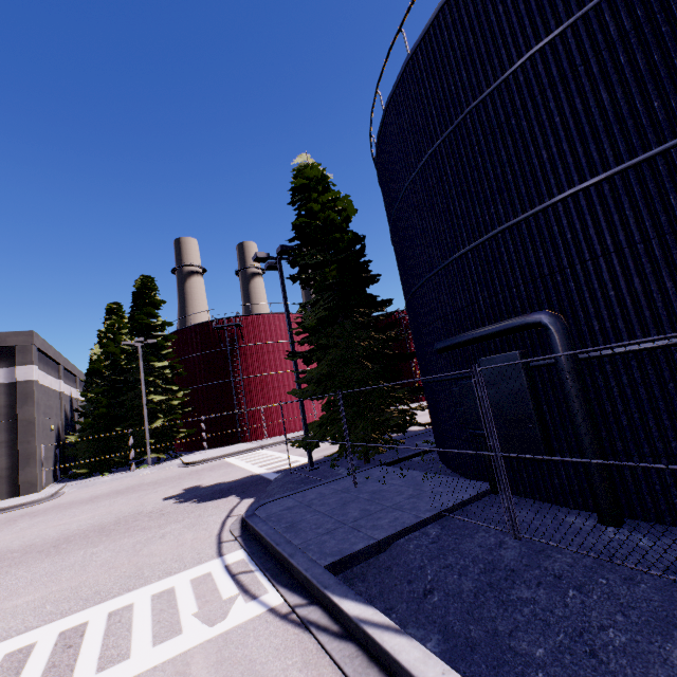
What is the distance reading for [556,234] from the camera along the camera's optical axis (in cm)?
673

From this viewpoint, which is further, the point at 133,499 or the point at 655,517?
the point at 133,499

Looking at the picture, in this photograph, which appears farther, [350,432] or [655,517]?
[350,432]

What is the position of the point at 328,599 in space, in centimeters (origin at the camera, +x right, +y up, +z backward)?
(-15, -393, -511)

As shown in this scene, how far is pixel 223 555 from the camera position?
786cm

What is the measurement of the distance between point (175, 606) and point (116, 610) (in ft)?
4.02

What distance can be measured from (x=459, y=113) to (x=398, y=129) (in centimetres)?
295

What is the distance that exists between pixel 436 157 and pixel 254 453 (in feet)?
71.8

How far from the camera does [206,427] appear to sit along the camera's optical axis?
3234 centimetres

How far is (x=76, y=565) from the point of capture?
8.91 meters

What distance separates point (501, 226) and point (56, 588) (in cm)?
1302

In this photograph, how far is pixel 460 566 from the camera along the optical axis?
18.5 feet

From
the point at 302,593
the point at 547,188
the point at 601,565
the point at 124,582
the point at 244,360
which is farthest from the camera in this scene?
the point at 244,360

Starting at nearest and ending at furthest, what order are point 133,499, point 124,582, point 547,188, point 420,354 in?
point 547,188, point 124,582, point 420,354, point 133,499

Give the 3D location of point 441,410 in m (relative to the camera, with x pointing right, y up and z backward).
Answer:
(3.32, -2.33, -10.91)

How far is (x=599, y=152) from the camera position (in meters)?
6.15

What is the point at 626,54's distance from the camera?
5.84 meters

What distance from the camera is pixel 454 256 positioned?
895cm

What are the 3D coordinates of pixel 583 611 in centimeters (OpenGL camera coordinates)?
(313, -350, -433)

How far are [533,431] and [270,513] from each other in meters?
7.09

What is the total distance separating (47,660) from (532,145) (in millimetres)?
12472

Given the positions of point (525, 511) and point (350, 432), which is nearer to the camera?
point (525, 511)

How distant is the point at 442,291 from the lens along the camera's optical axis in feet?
31.8
